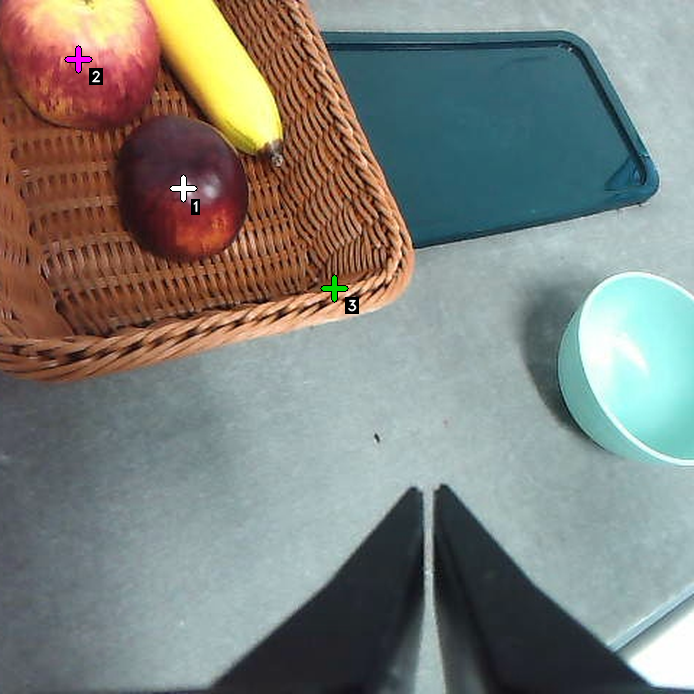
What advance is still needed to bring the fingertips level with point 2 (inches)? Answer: 9 inches
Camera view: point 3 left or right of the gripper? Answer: left
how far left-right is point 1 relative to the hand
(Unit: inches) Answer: left by 4 inches
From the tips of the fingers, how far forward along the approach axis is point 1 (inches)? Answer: 8 inches
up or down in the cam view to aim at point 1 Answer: up
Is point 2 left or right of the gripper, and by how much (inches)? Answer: left by 6 inches
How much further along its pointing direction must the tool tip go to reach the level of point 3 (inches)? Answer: 8 inches
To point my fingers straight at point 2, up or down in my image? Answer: up
